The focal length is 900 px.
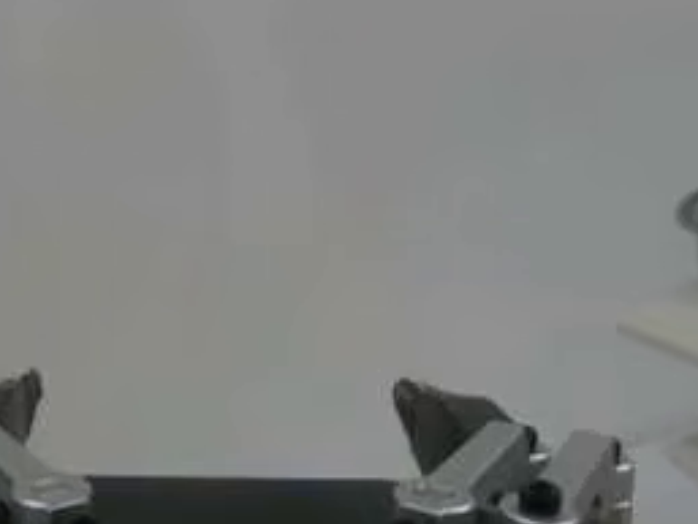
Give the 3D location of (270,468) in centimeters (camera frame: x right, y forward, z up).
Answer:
(-6.5, 73.1, -16.3)

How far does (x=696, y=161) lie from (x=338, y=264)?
285 millimetres

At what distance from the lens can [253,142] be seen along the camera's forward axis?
687 millimetres

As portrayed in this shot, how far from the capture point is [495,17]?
0.700 m

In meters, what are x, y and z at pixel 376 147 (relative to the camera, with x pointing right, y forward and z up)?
(0.019, 0.701, 0.088)

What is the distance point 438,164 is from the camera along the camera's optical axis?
710mm

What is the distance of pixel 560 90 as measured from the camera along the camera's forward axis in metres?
0.716

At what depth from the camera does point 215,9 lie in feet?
2.188

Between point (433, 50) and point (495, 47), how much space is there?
0.156 ft

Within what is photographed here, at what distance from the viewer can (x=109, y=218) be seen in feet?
2.234

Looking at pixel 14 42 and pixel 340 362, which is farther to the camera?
pixel 340 362

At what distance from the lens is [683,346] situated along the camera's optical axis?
1.155 feet

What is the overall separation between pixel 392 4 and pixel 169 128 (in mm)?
195

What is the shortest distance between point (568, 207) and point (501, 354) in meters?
0.125

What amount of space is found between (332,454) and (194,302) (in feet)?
0.537

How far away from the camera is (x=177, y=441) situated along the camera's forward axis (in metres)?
0.717

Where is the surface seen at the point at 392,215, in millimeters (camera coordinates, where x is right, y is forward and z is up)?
(31, 711, 37)

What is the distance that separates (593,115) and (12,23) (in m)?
0.453

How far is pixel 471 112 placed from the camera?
0.708 meters

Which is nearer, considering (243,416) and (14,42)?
(14,42)
